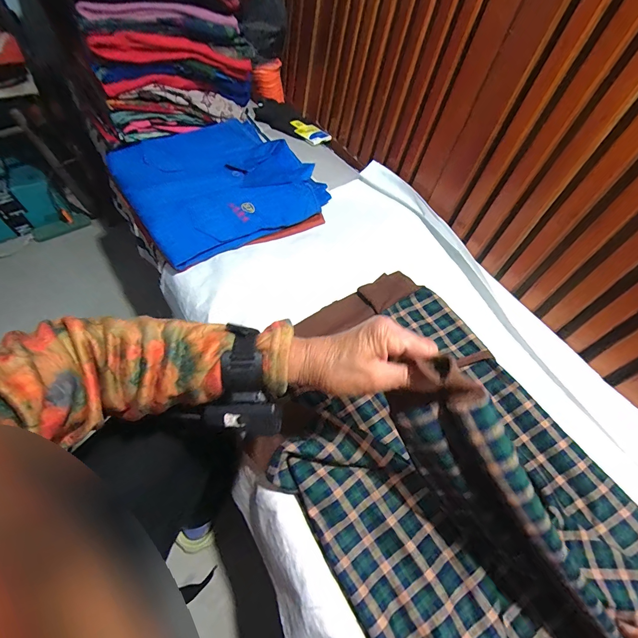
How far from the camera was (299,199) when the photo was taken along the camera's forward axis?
66.1 cm

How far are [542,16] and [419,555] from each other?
0.660 meters

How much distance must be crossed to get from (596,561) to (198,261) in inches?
26.32

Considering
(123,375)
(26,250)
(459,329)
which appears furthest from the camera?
(26,250)

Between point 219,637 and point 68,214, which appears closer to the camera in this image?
point 219,637

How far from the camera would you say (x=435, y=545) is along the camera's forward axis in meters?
0.375

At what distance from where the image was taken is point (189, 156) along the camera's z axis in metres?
0.733

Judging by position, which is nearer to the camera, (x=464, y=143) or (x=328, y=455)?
(x=328, y=455)

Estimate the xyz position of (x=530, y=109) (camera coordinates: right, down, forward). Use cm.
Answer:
(29.3, -29.0, 47.2)

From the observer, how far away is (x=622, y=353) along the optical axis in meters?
0.469

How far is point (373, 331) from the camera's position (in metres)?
0.291

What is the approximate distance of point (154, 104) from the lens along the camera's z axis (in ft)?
2.328

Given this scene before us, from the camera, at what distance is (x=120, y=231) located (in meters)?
1.102

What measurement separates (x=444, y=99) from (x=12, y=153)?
1.202m

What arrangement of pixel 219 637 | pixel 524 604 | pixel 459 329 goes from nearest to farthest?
pixel 524 604 → pixel 459 329 → pixel 219 637

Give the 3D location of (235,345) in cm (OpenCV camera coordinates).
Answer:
(-7.5, 2.4, 30.5)

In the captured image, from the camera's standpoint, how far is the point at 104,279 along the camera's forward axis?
3.981ft

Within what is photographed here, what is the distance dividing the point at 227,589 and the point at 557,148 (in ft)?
3.086

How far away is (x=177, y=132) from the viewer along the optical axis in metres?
0.760

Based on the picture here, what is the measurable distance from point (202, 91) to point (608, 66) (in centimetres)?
72.5

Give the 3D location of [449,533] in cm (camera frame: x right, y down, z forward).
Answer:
(14.6, 23.9, 38.1)

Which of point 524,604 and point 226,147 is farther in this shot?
point 226,147

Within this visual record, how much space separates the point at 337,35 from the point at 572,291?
2.293 ft
